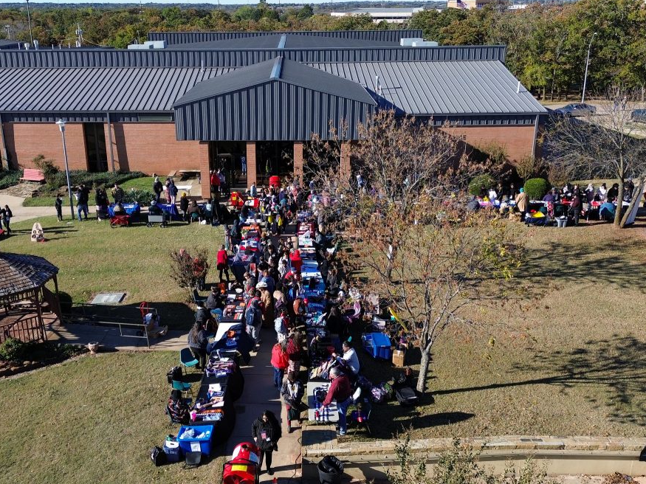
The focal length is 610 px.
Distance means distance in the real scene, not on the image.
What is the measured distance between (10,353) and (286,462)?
7933mm

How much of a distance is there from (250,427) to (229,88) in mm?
20532

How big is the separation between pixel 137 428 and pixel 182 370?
2155 millimetres

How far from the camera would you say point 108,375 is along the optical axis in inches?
583

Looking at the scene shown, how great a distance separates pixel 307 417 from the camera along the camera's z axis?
43.0 feet

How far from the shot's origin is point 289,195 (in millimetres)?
25699

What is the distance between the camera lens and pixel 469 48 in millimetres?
39646

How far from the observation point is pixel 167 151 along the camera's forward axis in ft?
114

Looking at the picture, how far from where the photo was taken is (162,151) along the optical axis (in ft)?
114

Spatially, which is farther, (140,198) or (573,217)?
(140,198)

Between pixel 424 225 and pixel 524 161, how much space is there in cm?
1748

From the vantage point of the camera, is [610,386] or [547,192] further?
[547,192]

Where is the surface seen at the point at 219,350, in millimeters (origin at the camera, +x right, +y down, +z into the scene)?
(-2501, 2614, 14725)

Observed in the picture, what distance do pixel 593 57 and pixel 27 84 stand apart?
4990 cm

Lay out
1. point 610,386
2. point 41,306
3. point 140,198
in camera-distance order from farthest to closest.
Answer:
point 140,198 > point 41,306 > point 610,386

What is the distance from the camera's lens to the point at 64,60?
127ft

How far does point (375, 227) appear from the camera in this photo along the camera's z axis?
15005 millimetres

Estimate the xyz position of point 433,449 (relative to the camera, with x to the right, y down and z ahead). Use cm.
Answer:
(207, 392, 1164)

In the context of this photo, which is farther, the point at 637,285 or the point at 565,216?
the point at 565,216

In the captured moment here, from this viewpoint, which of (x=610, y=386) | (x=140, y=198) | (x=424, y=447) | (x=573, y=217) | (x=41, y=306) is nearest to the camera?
(x=424, y=447)

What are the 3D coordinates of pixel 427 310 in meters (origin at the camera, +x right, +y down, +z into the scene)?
(2.29, 1.51, 13.49)

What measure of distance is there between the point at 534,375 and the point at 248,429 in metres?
7.16

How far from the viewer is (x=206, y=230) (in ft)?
84.1
